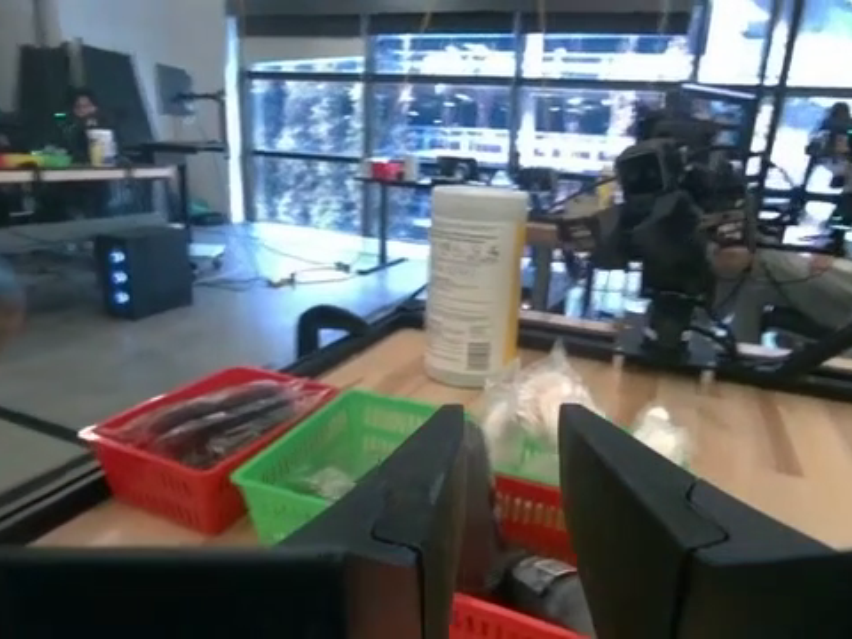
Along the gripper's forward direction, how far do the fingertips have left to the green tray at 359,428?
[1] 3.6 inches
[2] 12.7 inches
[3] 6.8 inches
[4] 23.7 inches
2
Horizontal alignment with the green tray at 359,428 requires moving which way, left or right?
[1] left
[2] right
1
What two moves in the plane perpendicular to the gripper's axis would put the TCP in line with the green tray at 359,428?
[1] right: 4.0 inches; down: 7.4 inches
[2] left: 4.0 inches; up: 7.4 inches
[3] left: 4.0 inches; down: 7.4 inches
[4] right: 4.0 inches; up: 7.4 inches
3
